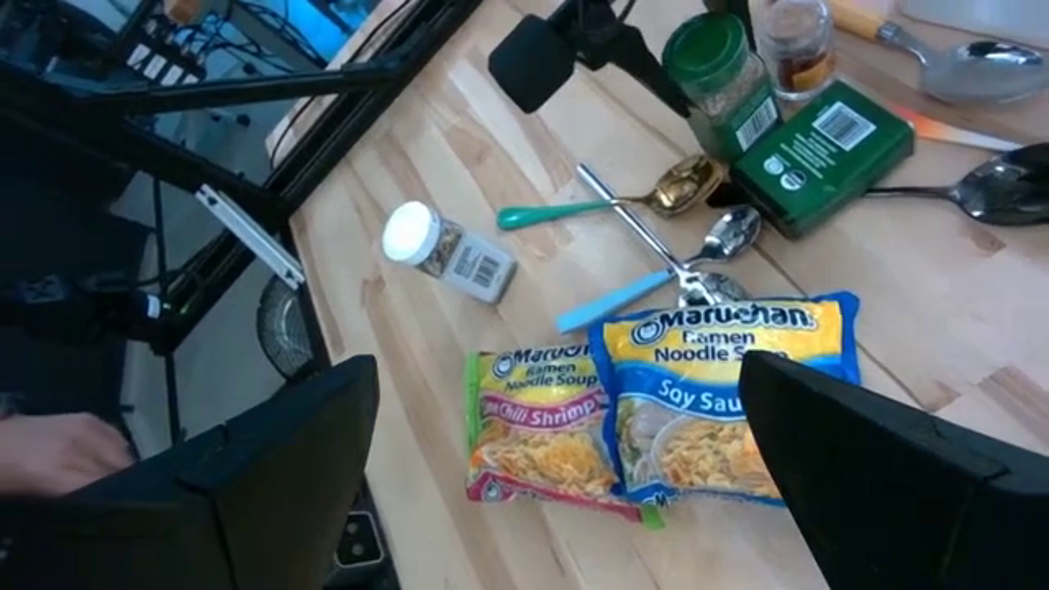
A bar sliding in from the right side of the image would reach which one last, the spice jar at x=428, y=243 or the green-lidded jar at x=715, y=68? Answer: the spice jar
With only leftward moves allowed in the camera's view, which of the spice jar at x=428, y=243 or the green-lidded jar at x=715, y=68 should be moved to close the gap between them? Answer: the green-lidded jar
